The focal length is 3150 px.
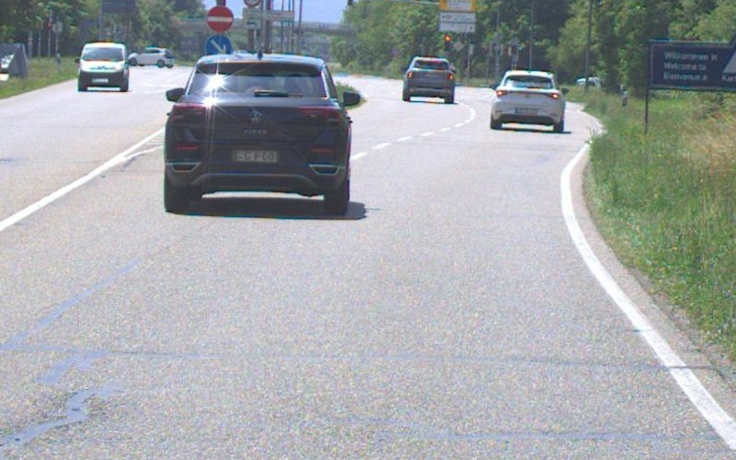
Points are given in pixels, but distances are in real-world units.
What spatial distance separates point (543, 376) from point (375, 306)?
3.98m

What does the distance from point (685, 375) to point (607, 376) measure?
0.39 metres

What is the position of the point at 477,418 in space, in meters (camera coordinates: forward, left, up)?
(13.63, -0.47, -0.80)

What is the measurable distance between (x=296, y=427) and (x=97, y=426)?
33.0 inches

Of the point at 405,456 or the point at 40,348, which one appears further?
the point at 40,348

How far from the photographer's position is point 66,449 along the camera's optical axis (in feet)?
40.2

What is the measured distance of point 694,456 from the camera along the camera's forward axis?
12.3 m

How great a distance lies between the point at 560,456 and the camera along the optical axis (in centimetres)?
1220

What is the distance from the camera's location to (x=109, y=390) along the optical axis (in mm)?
14265

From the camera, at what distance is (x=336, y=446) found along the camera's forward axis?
40.7 ft

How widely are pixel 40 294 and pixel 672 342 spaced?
4.31m

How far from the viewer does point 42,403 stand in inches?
540

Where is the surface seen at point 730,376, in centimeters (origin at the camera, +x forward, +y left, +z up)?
(1551, -178, -71)

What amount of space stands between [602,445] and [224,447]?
5.07ft

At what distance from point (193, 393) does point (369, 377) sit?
1.10 meters

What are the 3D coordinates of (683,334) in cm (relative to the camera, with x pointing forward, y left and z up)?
(1778, -177, -58)

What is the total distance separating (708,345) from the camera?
56.0 feet

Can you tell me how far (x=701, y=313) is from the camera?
63.4 ft

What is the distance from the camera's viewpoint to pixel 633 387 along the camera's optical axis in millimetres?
14800
